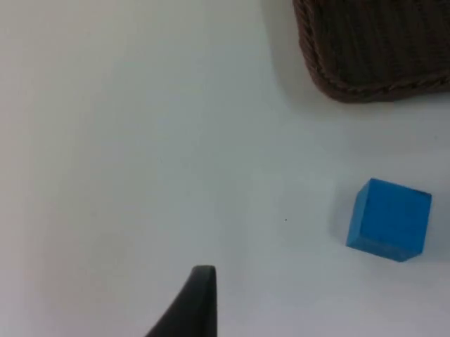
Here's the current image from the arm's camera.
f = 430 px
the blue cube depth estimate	34.4 cm
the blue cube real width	5.9 cm
